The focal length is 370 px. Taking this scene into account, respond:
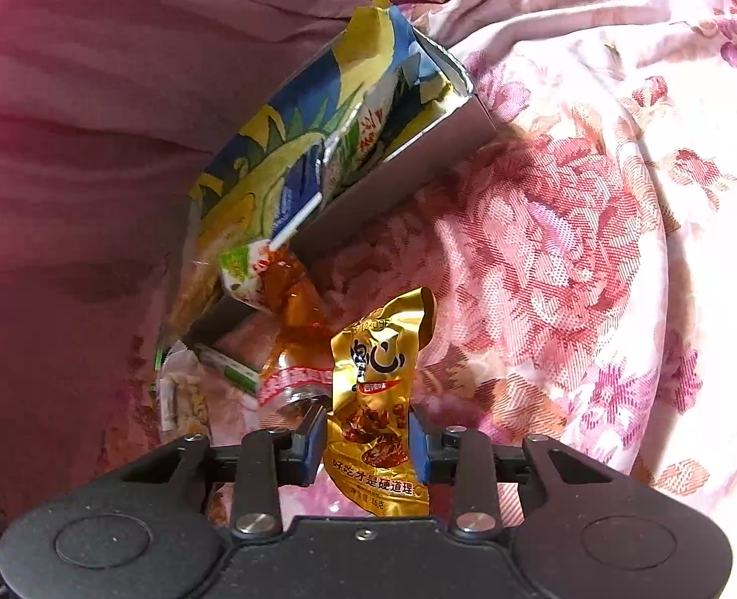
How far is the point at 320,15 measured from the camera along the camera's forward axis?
0.427 metres

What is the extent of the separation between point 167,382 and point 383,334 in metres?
0.145

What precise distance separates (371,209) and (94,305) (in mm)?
554

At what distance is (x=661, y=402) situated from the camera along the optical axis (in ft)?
0.373

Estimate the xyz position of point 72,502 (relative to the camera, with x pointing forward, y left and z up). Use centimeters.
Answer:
(4.7, 5.7, -3.7)

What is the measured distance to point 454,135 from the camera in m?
0.198

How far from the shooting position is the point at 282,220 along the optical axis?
8.78 inches

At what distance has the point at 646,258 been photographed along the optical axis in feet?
0.392

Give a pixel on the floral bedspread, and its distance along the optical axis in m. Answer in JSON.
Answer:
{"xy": [587, 239], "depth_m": 0.156}

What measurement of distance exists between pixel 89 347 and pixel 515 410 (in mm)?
637

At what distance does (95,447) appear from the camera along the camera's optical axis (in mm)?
428

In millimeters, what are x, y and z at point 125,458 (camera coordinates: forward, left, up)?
(370, 309, -196)

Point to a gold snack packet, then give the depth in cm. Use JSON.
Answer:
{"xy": [376, 400], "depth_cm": 13.2}

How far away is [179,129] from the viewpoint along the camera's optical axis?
0.495m

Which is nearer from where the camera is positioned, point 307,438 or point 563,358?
point 307,438

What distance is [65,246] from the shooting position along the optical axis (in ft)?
1.398

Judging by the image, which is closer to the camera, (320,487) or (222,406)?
(320,487)

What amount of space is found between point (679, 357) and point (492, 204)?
0.409ft

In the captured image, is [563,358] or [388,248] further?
[388,248]
